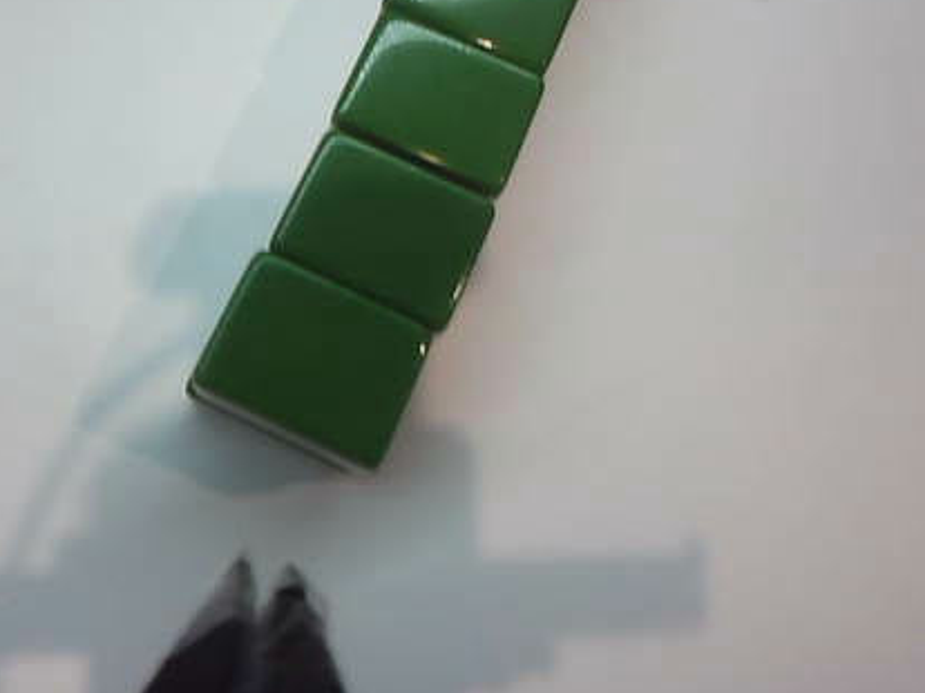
- From the tips of the fingers, how far is it to the tile at pixel [307, 356]?
- 4.8 inches.
